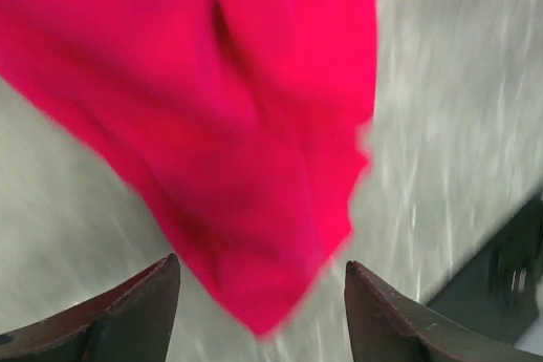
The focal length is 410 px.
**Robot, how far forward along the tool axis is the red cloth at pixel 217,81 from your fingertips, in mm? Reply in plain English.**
In the pointing direction, the distance still to close between the jaws and the red cloth at pixel 217,81 is 102mm.

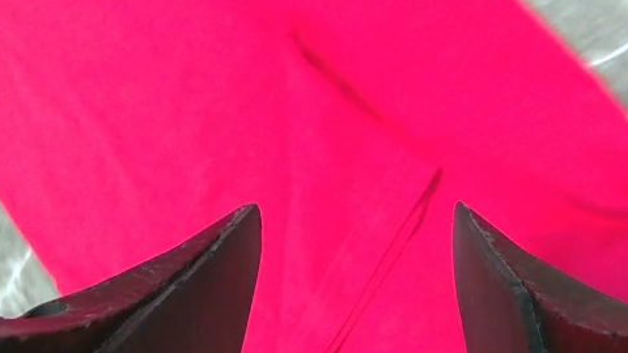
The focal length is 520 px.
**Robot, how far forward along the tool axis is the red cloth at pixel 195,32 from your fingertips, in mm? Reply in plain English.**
In the pointing direction, the distance still to close between the jaws and the red cloth at pixel 195,32 is 170mm.

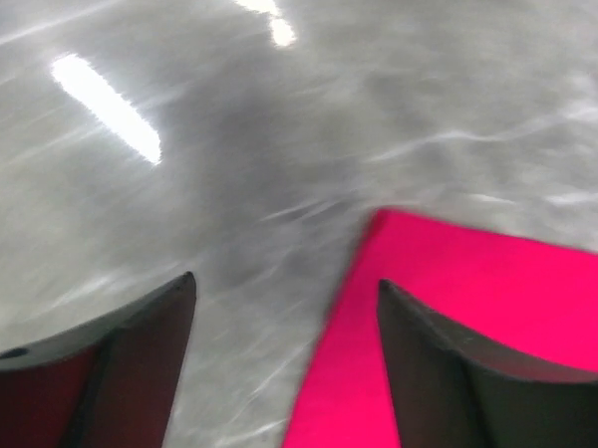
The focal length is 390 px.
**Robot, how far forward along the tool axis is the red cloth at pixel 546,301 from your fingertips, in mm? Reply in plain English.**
In the pointing direction, the distance still to close between the jaws and the red cloth at pixel 546,301 is 40mm.

